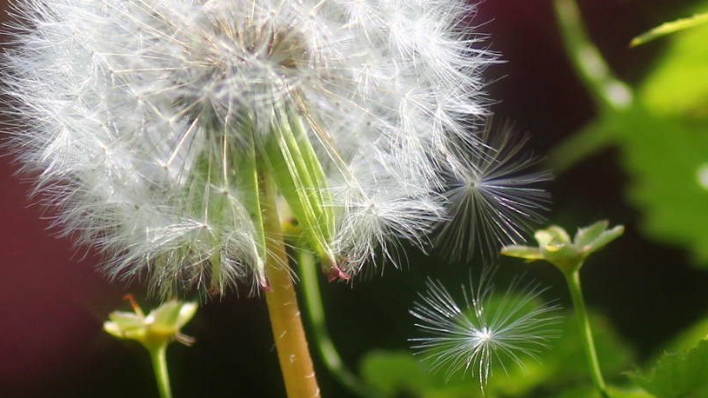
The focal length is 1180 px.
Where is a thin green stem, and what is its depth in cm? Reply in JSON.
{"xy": [372, 393], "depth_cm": 13.1}
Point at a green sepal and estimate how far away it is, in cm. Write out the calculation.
Location: (302, 183)
Edge pixels: (280, 114), (332, 268)
Size in pixels = √((332 - 280)² + (268 - 114)²) = 163 px
Physical size ≈ 1.5 cm
Depth = focal length · physical size / size in pixels = 1180 · 1.5 / 163 = 10.9 cm
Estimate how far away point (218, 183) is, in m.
0.11
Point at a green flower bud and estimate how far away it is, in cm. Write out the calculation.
Location: (566, 247)
Edge pixels: (503, 254), (623, 232)
Size in pixels = √((623 - 503)² + (254 - 232)²) = 122 px
Physical size ≈ 1.1 cm
Depth = focal length · physical size / size in pixels = 1180 · 1.1 / 122 = 10.6 cm
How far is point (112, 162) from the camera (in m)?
0.12
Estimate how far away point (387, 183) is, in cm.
12.0
